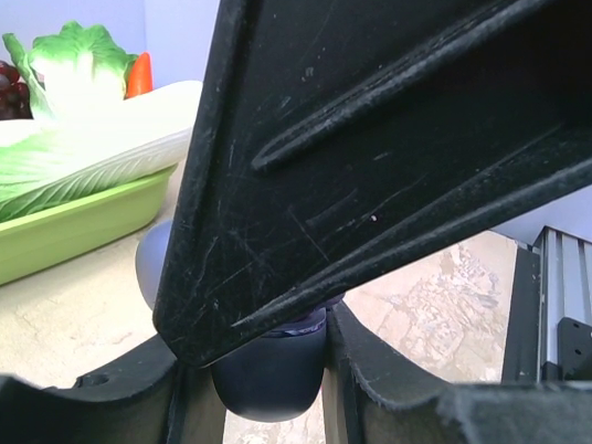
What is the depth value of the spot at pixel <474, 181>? 0.063m.
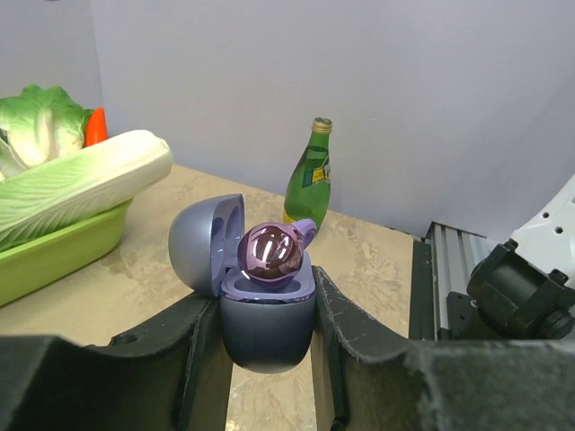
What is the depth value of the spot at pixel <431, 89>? 0.542m.
